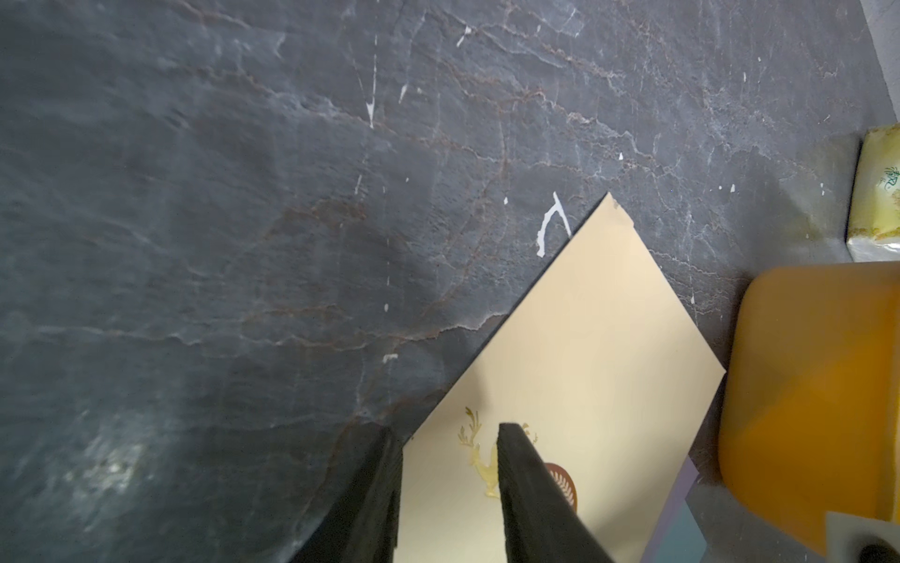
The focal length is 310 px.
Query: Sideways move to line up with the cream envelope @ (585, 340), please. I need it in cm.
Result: Maybe 5.8 cm to the right.
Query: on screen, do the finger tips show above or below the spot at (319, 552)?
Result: In the image, the finger tips are above the spot at (319, 552).
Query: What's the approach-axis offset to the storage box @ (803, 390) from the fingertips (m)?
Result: 0.046 m.
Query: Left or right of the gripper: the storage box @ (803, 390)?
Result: Easy: right.
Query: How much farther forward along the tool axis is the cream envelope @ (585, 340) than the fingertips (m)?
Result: Looks like 0.045 m.
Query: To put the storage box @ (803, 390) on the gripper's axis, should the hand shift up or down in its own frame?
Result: Go down.
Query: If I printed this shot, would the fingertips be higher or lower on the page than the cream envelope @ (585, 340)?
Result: The fingertips are lower in the shot.
